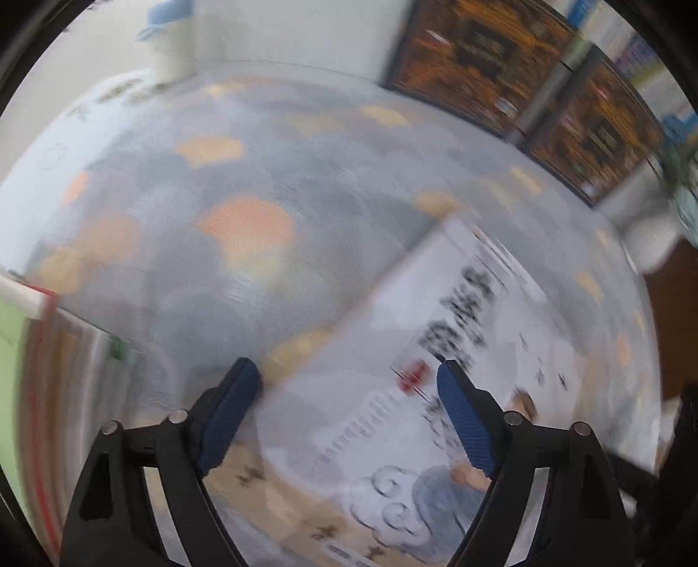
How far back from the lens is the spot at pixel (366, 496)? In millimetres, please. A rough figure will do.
Approx. 92 mm
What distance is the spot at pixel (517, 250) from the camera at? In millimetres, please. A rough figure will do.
Approx. 178 mm
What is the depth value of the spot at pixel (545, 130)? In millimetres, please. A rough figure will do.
Approx. 243 mm
